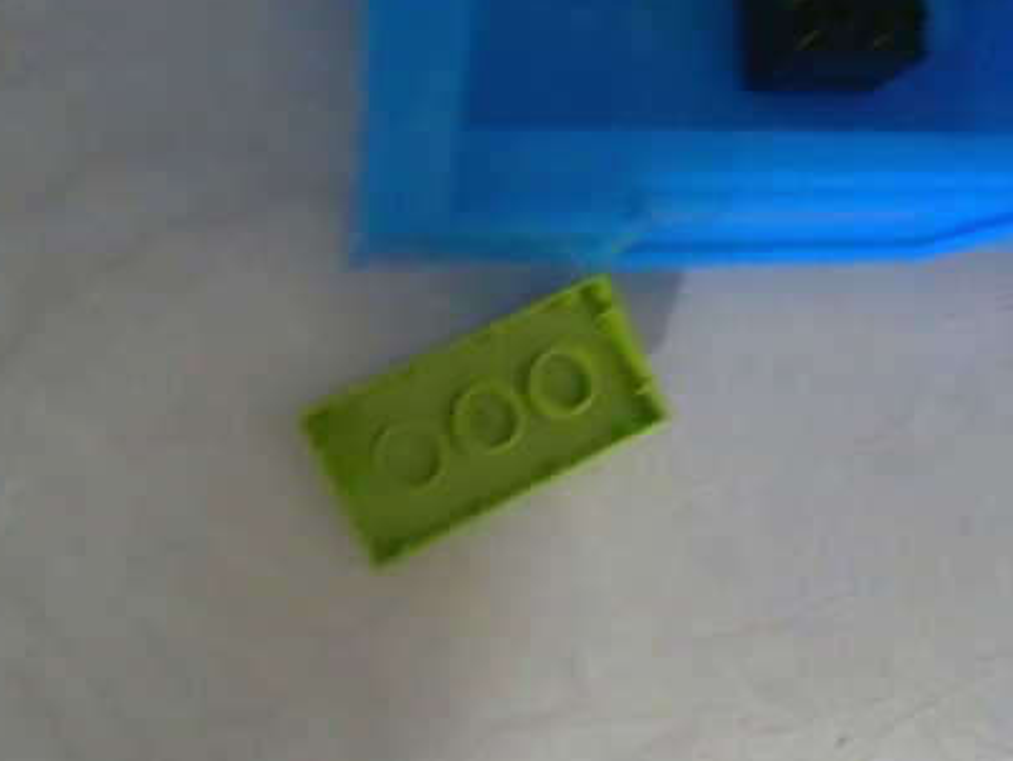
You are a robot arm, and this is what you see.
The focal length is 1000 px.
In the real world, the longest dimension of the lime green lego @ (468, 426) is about 6 centimetres.
